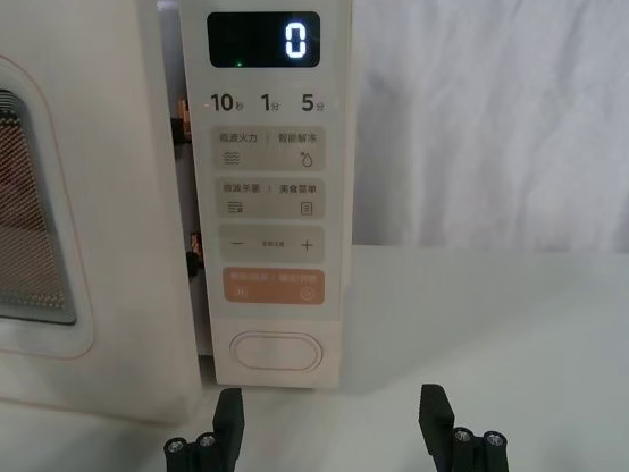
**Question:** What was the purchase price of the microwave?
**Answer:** The photo cannot show that.

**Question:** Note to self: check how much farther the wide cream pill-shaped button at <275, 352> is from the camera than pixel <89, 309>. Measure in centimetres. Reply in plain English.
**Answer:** Estimated 7.1 centimeters.

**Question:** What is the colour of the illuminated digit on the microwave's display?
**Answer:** White.

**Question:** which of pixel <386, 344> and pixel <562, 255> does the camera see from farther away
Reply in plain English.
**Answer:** Pixel <562, 255> is deeper.

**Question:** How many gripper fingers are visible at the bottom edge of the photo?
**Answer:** Two gripper fingers.

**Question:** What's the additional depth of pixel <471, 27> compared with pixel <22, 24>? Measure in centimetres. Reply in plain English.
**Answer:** I'd say 36.9 centimeters.

